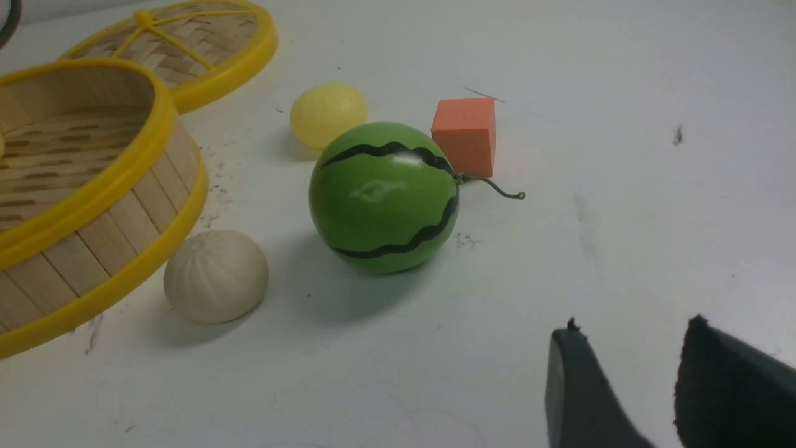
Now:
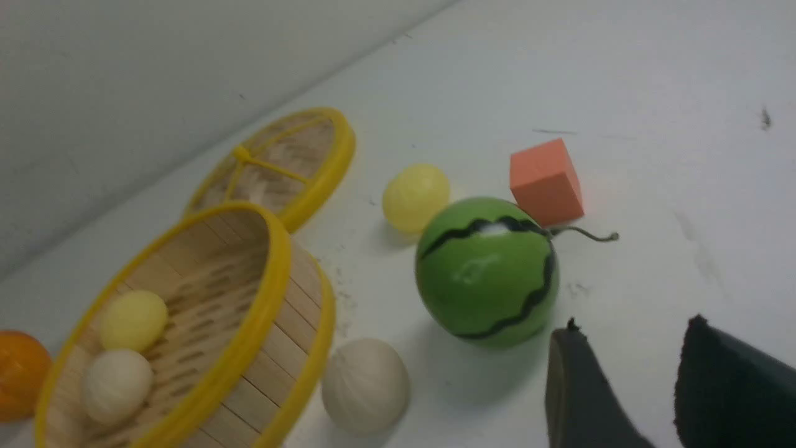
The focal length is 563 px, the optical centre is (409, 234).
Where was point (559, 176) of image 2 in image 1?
[482, 132]
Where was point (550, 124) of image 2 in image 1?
[482, 87]
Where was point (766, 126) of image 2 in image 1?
[677, 142]
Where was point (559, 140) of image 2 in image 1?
[491, 100]
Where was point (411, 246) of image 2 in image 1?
[311, 161]
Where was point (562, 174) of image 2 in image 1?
[485, 131]
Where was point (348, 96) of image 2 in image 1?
[282, 3]
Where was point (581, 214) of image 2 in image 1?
[489, 174]
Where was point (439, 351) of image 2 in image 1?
[308, 268]
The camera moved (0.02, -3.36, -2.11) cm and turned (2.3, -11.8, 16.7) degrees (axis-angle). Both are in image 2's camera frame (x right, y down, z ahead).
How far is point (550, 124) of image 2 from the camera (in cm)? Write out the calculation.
In image 1: (482, 87)
Lens distortion: small
Without the rotation = (482, 87) rotated by (-2.3, 11.8, -16.7) degrees = (557, 73)
Shift in y = 73 − 124 = -51 px
Pixels from centre = 73 − 234 = -161 px
Depth = (focal length × move down − pixels from centre × move ahead) / shift = (563 × (-3.36) − (-161) × (-2.11)) / (-51) = (-1891.68 − 339.71) / (-51) = -2231.39 / (-51) = 43.8 cm
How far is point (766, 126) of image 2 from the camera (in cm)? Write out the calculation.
In image 1: (677, 142)
Lens distortion: small
Without the rotation = (677, 142) rotated by (-2.3, 11.8, -16.7) degrees = (791, 55)
Shift in y = 55 − 126 = -71 px
Pixels from centre = 55 − 234 = -179 px
Depth = (focal length × move down − pixels from centre × move ahead) / shift = (563 × (-3.36) − (-179) × (-2.11)) / (-71) = (-1891.68 − 377.69) / (-71) = -2269.37 / (-71) = 32.0 cm
